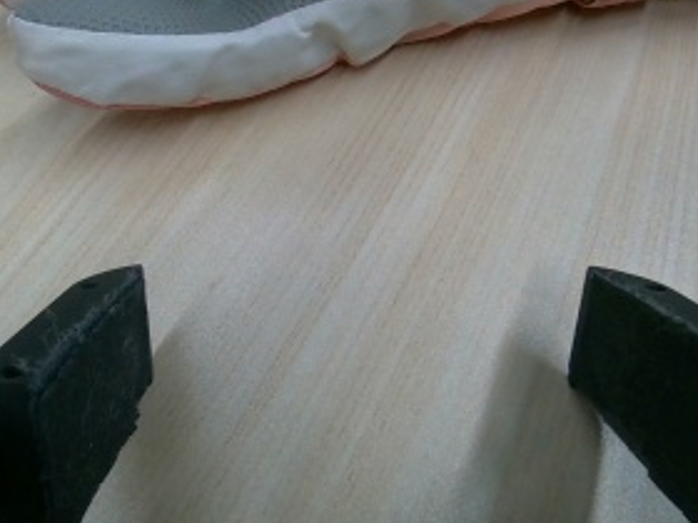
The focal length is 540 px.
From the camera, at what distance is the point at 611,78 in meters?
0.149

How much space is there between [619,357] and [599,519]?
0.036m

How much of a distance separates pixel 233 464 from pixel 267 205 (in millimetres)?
56

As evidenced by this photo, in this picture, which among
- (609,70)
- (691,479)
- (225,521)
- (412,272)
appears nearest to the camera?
(691,479)

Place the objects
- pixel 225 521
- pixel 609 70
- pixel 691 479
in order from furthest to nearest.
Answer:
pixel 609 70
pixel 225 521
pixel 691 479

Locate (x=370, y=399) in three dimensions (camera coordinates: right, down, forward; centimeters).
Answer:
(0.4, 2.7, 10.4)

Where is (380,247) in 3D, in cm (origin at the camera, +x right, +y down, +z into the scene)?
(0.7, -0.3, 12.0)

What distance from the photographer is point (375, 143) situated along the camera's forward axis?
0.134 m

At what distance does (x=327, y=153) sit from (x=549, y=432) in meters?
0.077

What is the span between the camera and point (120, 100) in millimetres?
118

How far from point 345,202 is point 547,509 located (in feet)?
0.240

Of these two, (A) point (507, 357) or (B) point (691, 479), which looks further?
(A) point (507, 357)

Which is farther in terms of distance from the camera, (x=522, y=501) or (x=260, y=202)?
(x=260, y=202)

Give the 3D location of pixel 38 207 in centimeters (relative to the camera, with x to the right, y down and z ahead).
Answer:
(-7.1, -1.2, 11.9)

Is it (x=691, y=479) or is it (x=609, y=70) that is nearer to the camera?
(x=691, y=479)

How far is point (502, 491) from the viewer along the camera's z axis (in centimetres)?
9.8

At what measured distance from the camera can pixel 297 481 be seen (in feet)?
0.316

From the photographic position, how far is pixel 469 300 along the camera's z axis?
0.380 ft

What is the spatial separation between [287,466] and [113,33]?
9.3 centimetres

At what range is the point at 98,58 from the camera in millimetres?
109

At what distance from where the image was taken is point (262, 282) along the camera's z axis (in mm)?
114

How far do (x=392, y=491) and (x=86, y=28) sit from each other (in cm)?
10.8

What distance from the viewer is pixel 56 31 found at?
4.07 inches
